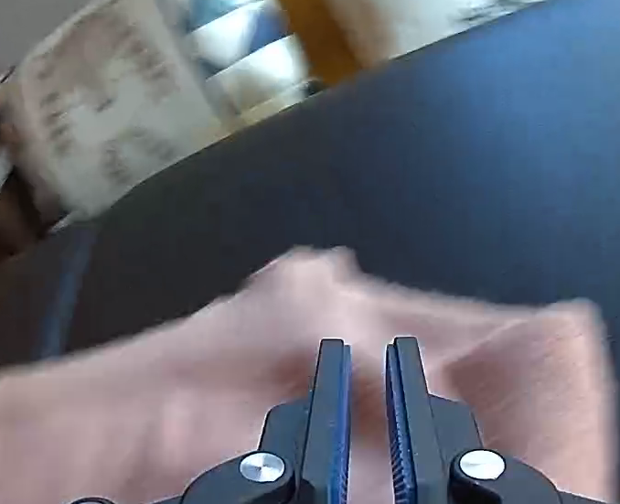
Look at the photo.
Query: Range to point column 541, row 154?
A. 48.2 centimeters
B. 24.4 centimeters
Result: B
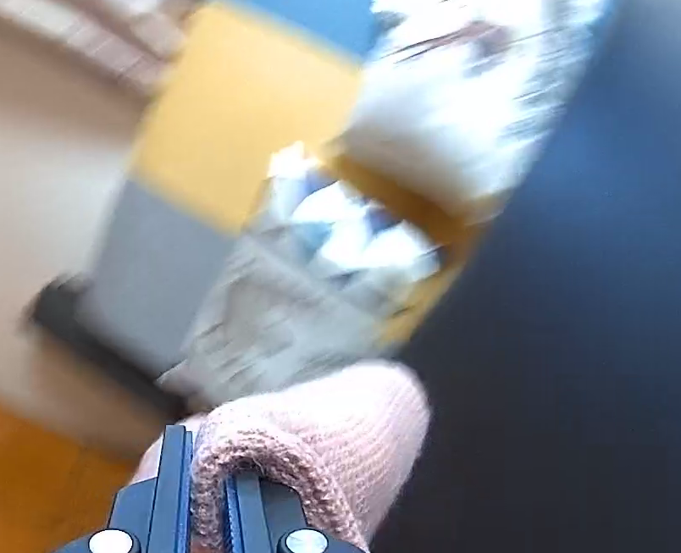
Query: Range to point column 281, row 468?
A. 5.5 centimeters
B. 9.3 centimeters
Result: B
